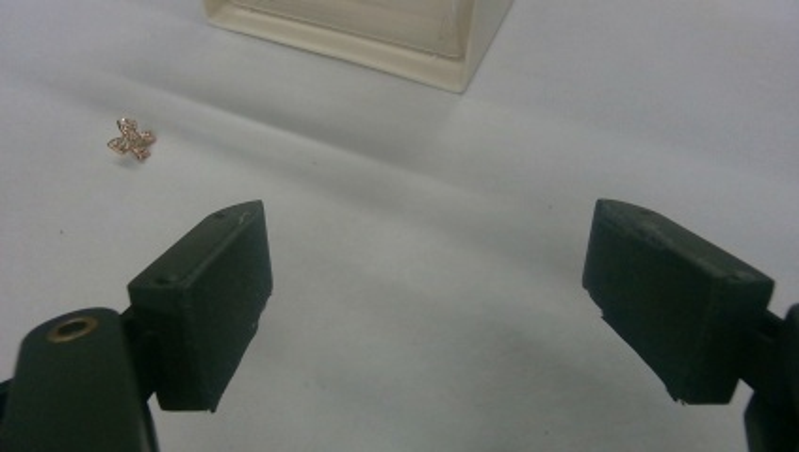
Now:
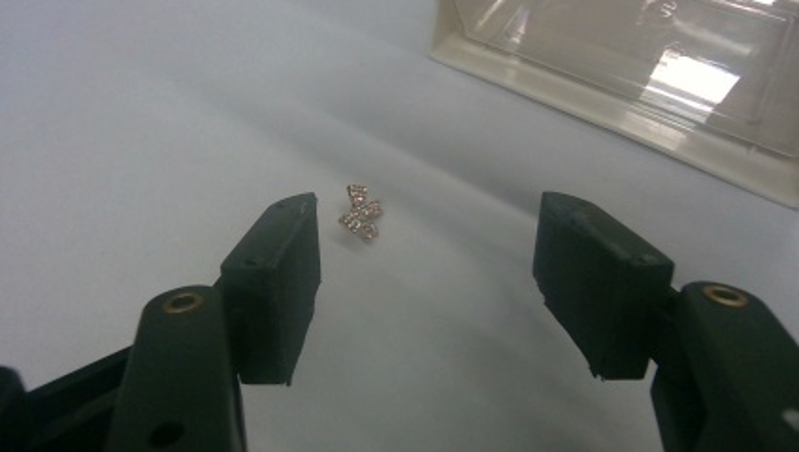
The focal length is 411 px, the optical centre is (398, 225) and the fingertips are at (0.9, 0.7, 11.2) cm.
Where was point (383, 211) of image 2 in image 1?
[156, 138]
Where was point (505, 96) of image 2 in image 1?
[273, 48]
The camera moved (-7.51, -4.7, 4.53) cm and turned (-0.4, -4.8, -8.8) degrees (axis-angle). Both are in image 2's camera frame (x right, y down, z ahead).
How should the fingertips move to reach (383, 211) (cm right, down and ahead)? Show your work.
Same point in image 1: (156, 138)
Lens distortion: small
With the camera's turn undone = (156, 138) rotated by (0.4, 4.8, 8.8) degrees = (215, 107)
Shift in x = 215 - 383 = -168 px
Pixels from centre = 215 - 398 = -183 px
Depth = (focal length * move right - pixels from centre * move ahead) / shift = (411 * (-7.51) - (-183) * 4.53) / (-168) = (-3086.61 - (-828.99)) / (-168) = -2257.62 / (-168) = 13.4 cm
Right of the camera = (x - centre x) * depth / focal length = (383 - 398) * 13.4 / 411 = -0.5 cm
Down from the camera = (y - centre y) * depth / focal length = (211 - 225) * 13.4 / 411 = -0.5 cm
From the fingertips = (right, down, depth) - fingertips = (-0.5, -0.5, 13.4) - (0.9, 0.7, 11.2) = (-1.4, -1.2, 2.2) cm
Between the fingers? no
